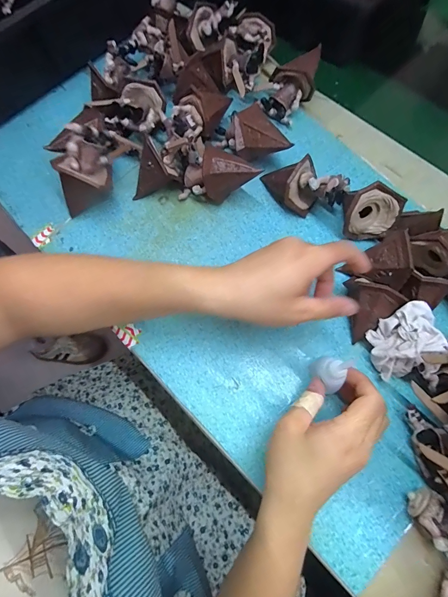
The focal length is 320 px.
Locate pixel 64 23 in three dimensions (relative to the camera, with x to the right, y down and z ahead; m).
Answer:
(-0.214, -0.368, 0.436)

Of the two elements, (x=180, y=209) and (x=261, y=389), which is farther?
(x=180, y=209)

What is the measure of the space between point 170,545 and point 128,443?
0.427 feet

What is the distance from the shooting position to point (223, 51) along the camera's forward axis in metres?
0.428

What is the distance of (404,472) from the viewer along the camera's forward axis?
304 mm

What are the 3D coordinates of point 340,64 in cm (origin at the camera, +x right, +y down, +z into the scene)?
(18.8, -37.8, 52.8)

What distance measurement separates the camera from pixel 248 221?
1.320 feet

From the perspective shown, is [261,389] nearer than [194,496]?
Yes

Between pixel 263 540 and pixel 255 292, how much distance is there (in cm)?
18.8

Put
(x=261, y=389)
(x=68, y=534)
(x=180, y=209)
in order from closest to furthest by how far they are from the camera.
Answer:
(x=68, y=534), (x=261, y=389), (x=180, y=209)

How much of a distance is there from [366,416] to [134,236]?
1.026ft

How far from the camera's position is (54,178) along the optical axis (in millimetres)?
425

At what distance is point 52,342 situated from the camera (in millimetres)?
1009

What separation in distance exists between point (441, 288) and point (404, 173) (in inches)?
8.32

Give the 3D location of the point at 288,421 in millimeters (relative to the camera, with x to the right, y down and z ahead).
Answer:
(54, 103, 268)

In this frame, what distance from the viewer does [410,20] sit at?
1.967ft

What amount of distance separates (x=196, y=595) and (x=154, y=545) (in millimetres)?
77

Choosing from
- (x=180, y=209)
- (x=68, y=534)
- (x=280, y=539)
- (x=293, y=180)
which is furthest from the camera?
(x=180, y=209)

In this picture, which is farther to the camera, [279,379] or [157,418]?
[157,418]

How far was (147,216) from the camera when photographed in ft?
1.329

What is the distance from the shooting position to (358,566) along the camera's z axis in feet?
0.913

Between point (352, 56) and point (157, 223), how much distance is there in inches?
17.02

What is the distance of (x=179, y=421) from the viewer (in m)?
0.503
